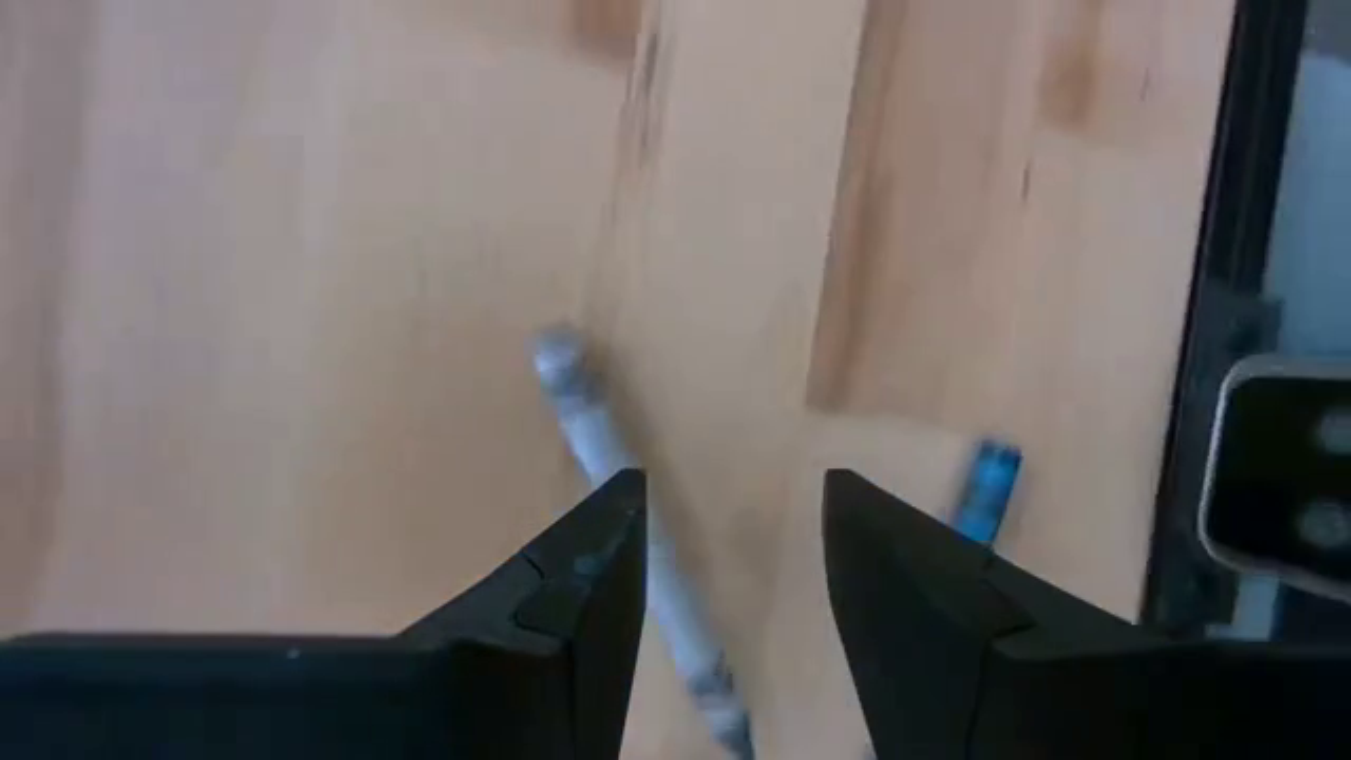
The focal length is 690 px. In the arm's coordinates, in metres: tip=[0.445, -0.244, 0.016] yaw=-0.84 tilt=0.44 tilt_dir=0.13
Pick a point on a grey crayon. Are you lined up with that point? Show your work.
Grey crayon: pixel (600, 446)
Going straight down, the gripper lands at: (705, 487)
Gap right in the picture ≈ -0.020 m
Gap up in the picture ≈ 0.008 m
Picture right, in the arm's axes = (cos(yaw), sin(yaw)) = (cos(-0.84), sin(-0.84)) = (0.667, -0.745)
Picture up, in the arm's axes = (-sin(yaw), cos(yaw)) = (0.745, 0.667)
Move = gap right × picture right + gap up × picture up = -0.020 × (0.667, -0.745) + 0.008 × (0.745, 0.667) = (-0.007, 0.020) m
Goal = tip + move = (0.445, -0.244) + (-0.007, 0.020) = (0.438, -0.224) m
Distance to move = √((-0.007)² + 0.020²) = 0.021 m
Lined up (within 0.02 m)? 0.021 ≥ 0.02, so no
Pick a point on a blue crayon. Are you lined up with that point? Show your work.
Blue crayon: pixel (986, 490)
Going straight down, the gripper lands at: (705, 487)
Gap right in the picture ≈ 0.058 m
Gap up in the picture ≈ -0.002 m
Picture right, in the arm's axes = (cos(yaw), sin(yaw)) = (cos(-0.84), sin(-0.84)) = (0.667, -0.745)
Picture up, in the arm's axes = (-sin(yaw), cos(yaw)) = (0.745, 0.667)
Move = gap right × picture right + gap up × picture up = 0.058 × (0.667, -0.745) + (-0.002) × (0.745, 0.667) = (0.037, -0.045) m
Goal = tip + move = (0.445, -0.244) + (0.037, -0.045) = (0.482, -0.289) m
Distance to move = √(0.037² + (-0.045)²) = 0.058 m
Lined up (within 0.02 m)? 0.058 ≥ 0.02, so no
